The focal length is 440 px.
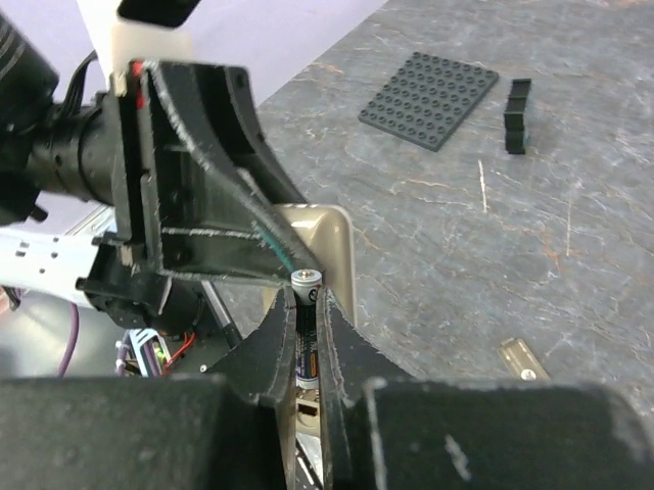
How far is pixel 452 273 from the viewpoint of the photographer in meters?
0.446

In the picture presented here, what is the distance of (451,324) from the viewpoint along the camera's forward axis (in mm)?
422

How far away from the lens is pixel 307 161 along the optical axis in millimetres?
599

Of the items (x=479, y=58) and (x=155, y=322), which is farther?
(x=479, y=58)

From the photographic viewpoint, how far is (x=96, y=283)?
40.5cm

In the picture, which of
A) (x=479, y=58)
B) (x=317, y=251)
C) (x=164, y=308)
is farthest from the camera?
(x=479, y=58)

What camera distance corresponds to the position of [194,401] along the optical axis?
3.3 cm

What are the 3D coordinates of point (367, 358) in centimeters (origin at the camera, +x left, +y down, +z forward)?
(-0.8, 2.2, 8.6)

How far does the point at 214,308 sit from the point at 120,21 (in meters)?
0.388

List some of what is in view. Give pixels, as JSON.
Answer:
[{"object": "single battery", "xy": [307, 332]}]

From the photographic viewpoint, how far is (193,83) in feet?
0.652

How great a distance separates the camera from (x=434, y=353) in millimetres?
414

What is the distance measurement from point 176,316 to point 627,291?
0.439 metres

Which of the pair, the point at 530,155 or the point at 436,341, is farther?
the point at 530,155

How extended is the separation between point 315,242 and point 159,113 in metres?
0.090

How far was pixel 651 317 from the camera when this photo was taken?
365 mm

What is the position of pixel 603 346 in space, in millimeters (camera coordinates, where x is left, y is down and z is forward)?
(-227, 84, 367)

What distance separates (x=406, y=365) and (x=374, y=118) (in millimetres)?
326
